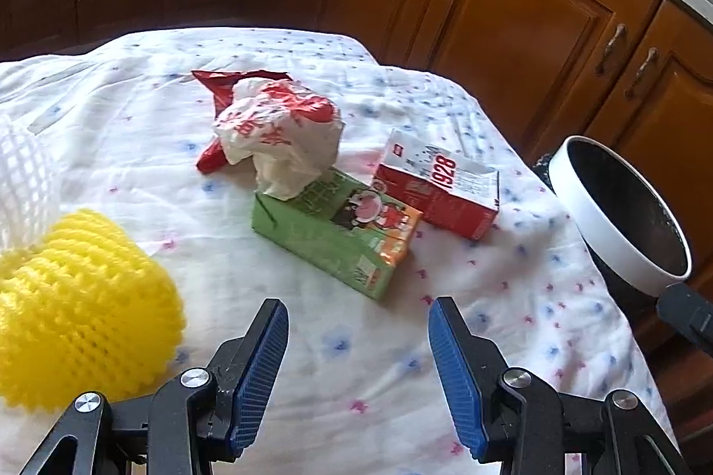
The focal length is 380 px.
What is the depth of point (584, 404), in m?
0.07
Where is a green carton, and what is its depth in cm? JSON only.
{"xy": [336, 230], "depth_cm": 19.3}
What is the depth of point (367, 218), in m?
0.20
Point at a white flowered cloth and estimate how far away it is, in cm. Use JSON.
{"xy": [347, 397], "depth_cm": 16.2}
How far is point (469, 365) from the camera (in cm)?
8.3
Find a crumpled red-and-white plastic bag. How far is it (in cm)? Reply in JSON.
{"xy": [281, 131], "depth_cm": 15.7}
